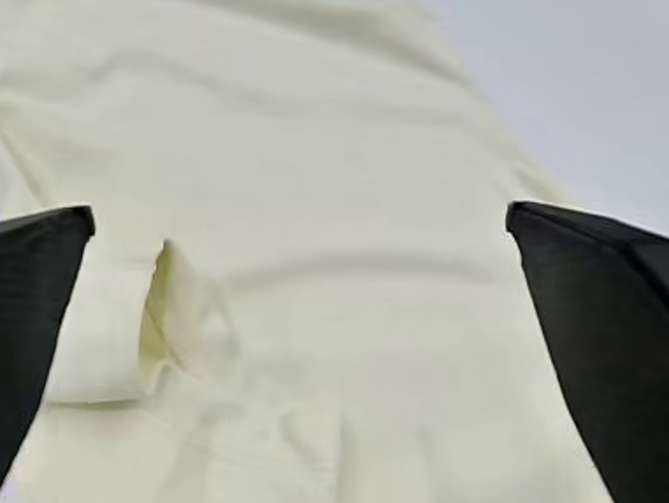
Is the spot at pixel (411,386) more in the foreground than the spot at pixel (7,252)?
No
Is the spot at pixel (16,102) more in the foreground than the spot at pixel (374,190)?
Yes
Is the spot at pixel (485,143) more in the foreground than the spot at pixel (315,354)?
No
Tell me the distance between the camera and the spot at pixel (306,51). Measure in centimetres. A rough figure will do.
37 cm
